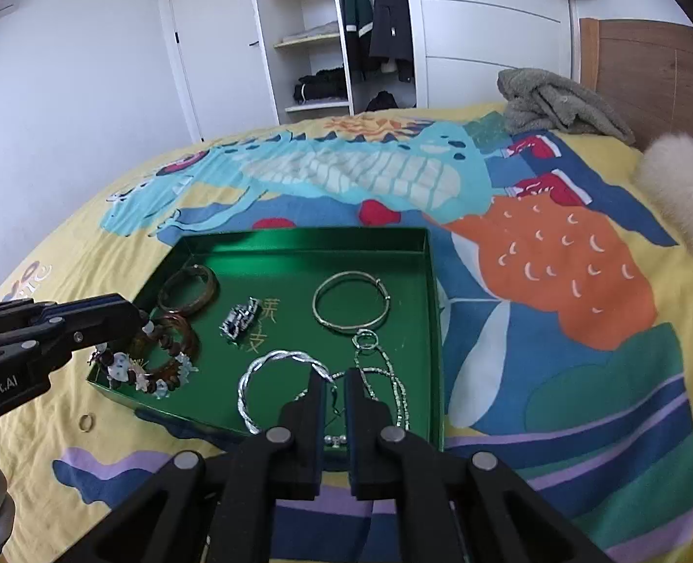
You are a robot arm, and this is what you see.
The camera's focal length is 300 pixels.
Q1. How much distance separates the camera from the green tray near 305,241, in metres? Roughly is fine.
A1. 0.32 metres

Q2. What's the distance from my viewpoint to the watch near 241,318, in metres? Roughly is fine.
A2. 0.26 metres

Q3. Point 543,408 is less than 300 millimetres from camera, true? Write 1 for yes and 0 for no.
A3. 1

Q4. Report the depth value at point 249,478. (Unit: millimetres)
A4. 57 millimetres

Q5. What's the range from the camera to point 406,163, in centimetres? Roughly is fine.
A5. 49 centimetres

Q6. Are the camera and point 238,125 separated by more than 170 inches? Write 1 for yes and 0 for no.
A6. 0

